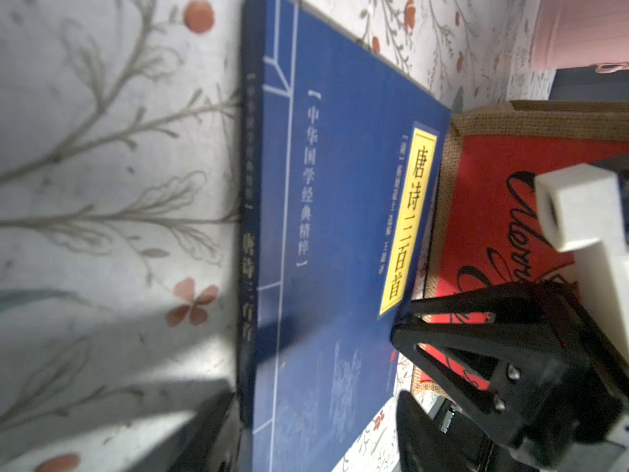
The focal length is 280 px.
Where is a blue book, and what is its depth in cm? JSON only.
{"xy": [345, 129], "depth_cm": 9.2}
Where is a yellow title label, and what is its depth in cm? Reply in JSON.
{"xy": [425, 140], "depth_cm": 14.3}
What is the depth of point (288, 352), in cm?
9.8
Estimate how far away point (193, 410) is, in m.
0.09
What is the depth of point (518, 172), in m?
0.18
